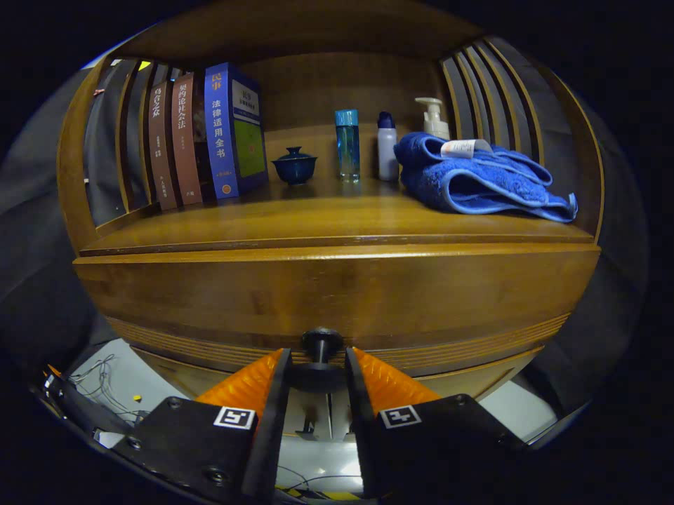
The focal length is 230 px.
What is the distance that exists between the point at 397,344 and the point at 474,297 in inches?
2.49

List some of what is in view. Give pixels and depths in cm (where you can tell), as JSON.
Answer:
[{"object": "tall see-through blue bottle", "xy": [347, 145]}, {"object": "small dark blue lidded cup", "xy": [294, 167], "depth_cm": 35.7}, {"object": "blue towel", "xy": [475, 182]}, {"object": "pale floor", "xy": [144, 381]}, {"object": "desk", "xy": [286, 217]}, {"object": "dark cap", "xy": [386, 120], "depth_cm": 35.0}]

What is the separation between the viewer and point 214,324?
0.137m

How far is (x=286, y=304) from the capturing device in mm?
127

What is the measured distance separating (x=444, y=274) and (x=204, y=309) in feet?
0.500

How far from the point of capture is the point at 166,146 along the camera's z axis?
0.765 feet

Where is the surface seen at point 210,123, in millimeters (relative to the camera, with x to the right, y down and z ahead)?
(-172, -213, 240)

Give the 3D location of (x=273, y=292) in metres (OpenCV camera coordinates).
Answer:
(-0.036, 0.026, 0.124)

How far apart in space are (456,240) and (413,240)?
29 millimetres

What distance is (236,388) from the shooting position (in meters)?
0.082

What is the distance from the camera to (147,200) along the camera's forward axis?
277 mm

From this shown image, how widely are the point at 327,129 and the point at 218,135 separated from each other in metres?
0.228

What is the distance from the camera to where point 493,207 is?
0.168m

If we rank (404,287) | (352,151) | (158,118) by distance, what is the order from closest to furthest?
(404,287)
(158,118)
(352,151)

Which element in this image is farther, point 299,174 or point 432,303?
point 299,174

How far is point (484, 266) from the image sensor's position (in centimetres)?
11.7

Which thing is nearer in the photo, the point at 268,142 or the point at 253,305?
the point at 253,305

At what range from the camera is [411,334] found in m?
0.137
